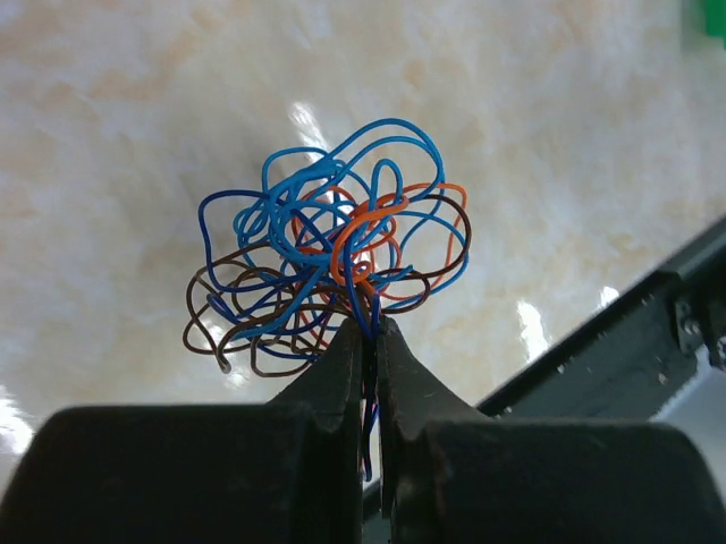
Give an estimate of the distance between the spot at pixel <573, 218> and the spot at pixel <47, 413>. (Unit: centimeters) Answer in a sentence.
Between the spot at pixel <573, 218> and the spot at pixel <47, 413>, the distance is 31.8 centimetres.

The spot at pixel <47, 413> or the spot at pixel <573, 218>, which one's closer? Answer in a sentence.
Of the spot at pixel <573, 218> and the spot at pixel <47, 413>, nearest the camera position is the spot at pixel <47, 413>.

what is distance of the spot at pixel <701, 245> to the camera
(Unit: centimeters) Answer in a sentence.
Seen from the camera, the spot at pixel <701, 245> lies at a depth of 38.7 centimetres.

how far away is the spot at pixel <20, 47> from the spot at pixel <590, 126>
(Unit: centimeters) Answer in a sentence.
The estimated distance from the spot at pixel <20, 47> to the spot at pixel <590, 126> is 30.8 centimetres.

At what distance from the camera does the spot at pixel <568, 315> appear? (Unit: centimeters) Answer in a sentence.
The camera depth at the spot at pixel <568, 315> is 32.5 centimetres.

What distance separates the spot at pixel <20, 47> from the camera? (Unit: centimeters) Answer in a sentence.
Along the camera's viewing axis, the spot at pixel <20, 47> is 15.7 centimetres out.

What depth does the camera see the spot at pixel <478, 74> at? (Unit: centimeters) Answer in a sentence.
Along the camera's viewing axis, the spot at pixel <478, 74> is 24.8 centimetres out.

